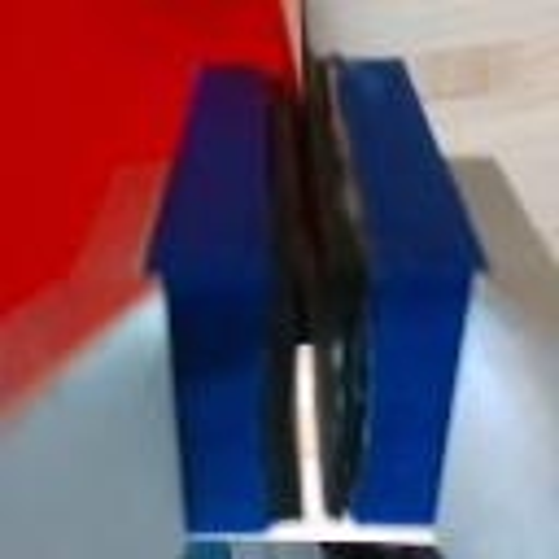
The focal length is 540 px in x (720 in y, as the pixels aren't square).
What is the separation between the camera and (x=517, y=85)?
1.651ft

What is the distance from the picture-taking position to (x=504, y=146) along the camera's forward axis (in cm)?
52.9

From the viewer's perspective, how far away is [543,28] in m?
0.48

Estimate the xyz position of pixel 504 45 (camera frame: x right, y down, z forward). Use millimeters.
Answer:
(202, -157, 492)

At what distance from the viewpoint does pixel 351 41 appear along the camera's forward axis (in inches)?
19.75

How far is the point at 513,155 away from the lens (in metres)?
0.53

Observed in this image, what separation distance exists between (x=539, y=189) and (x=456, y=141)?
0.308ft

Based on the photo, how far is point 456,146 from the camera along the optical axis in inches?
21.02

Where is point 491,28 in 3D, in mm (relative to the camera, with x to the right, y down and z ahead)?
(189, -167, 487)

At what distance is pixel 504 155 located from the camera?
0.53 meters

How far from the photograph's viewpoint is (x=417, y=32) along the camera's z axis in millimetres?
493
